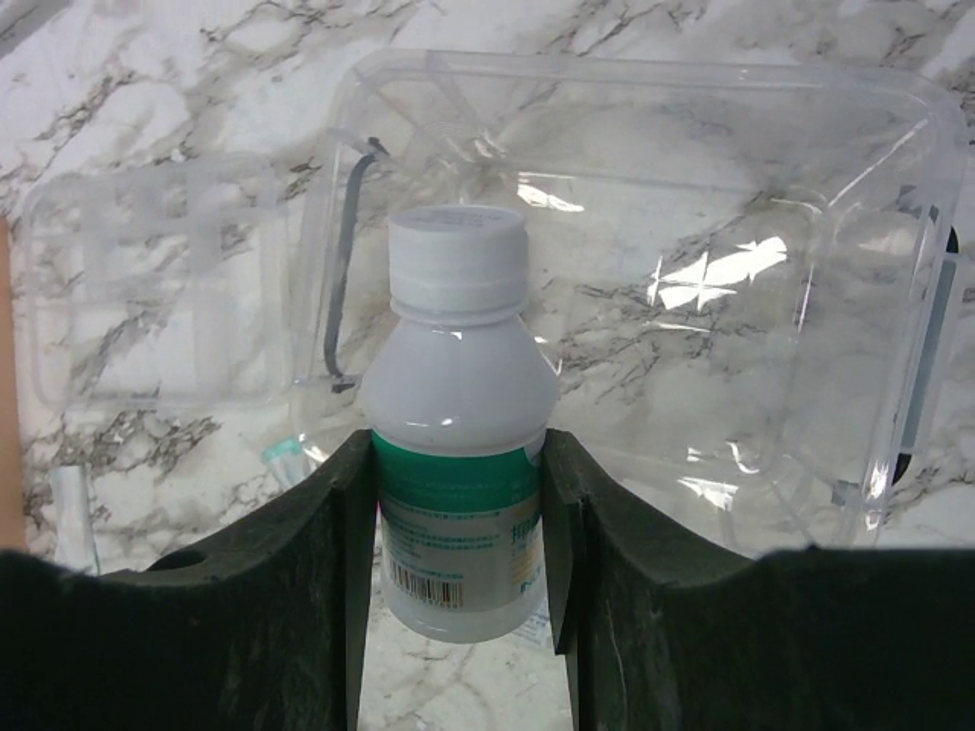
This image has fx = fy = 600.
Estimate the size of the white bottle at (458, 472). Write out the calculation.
True size ≈ 10.0 cm
Edges: (458, 206), (458, 641)
Size in the image = 641 − 206 = 435 px
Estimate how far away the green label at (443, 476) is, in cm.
13.0
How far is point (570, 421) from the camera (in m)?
0.334
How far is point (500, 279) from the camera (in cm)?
11.6
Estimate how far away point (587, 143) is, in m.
0.325
